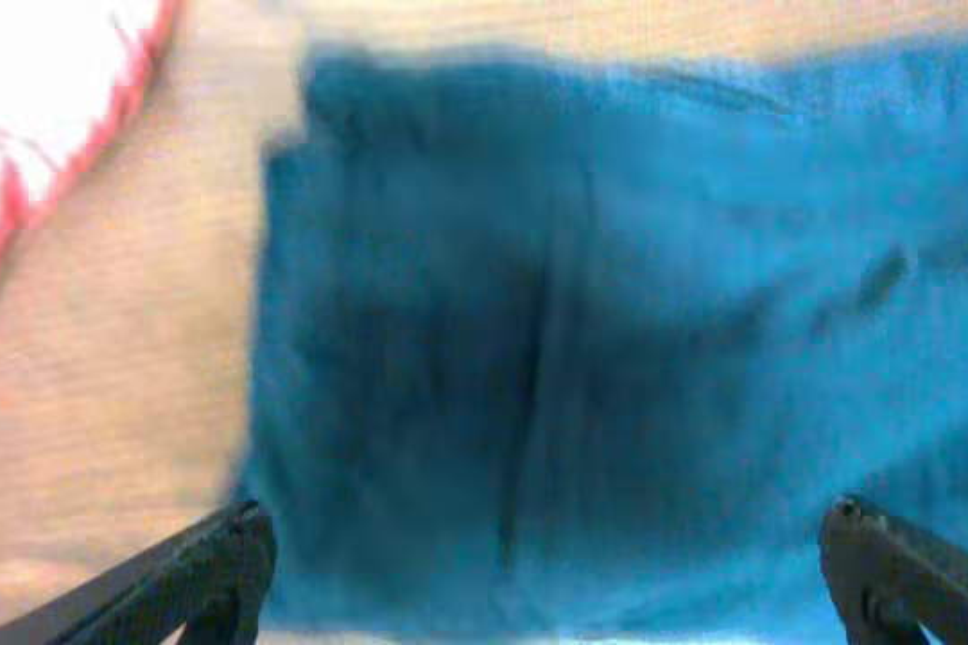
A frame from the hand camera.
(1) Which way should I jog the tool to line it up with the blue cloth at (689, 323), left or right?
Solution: right
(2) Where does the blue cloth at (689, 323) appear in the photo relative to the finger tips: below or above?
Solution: above
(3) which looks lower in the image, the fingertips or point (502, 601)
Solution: point (502, 601)
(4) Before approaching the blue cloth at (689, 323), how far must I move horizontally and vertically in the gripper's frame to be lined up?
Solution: right 59 mm, then down 35 mm
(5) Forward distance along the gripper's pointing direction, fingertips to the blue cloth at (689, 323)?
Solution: ~147 mm
